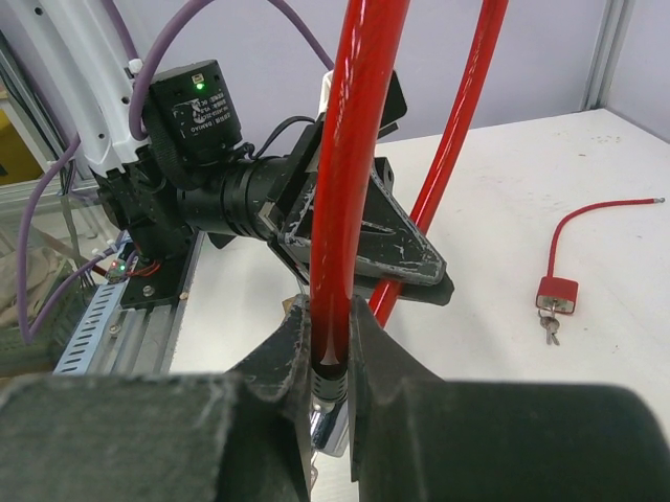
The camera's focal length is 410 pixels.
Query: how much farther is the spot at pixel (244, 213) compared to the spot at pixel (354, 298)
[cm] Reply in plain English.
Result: Looks like 13.1 cm.
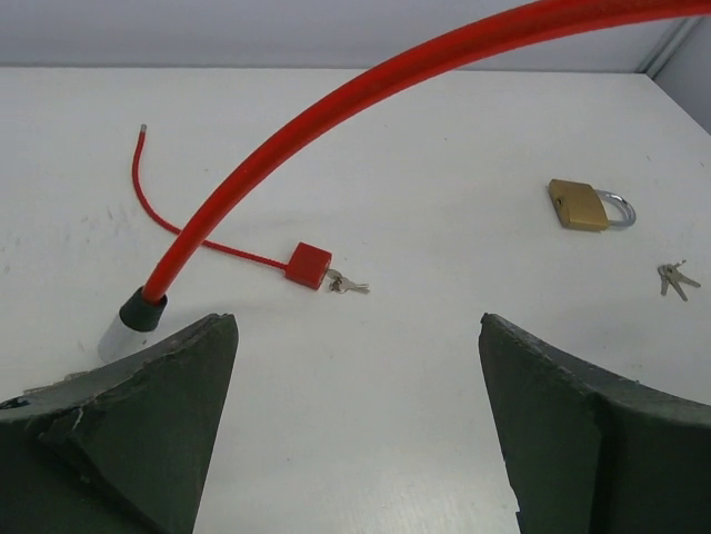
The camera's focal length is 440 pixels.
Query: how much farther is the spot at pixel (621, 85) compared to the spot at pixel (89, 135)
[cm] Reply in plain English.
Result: Looks like 27.7 cm.
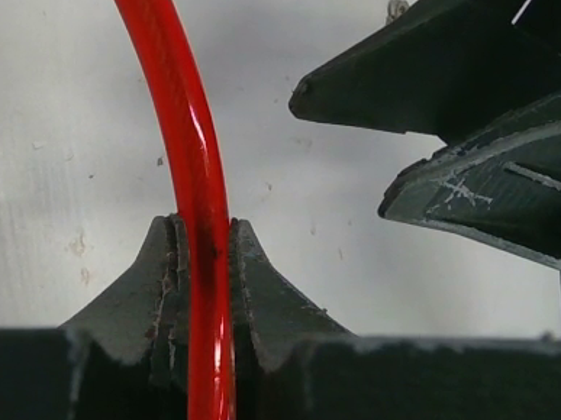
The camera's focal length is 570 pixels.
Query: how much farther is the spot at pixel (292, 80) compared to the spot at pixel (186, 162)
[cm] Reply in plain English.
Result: Looks like 18.4 cm.
